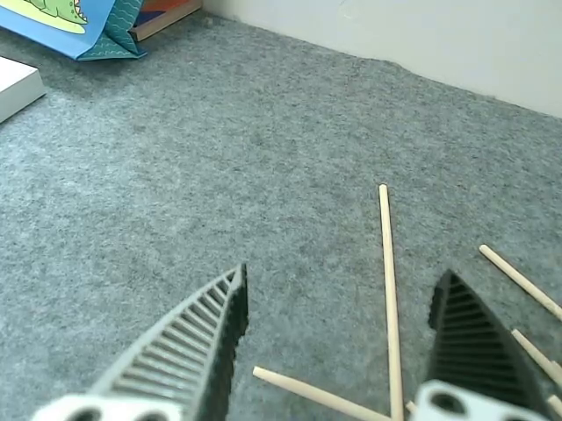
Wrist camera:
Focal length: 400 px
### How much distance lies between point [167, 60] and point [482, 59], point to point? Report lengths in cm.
roughly 30.7 centimeters

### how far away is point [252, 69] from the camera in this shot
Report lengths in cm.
Estimated at 39.3 centimeters.

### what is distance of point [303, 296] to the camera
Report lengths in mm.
225 millimeters or so.

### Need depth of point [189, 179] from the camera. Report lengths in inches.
It's about 11.0 inches away.

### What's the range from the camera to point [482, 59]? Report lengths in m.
0.388 meters from the camera.

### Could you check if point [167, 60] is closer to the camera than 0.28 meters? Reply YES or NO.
NO

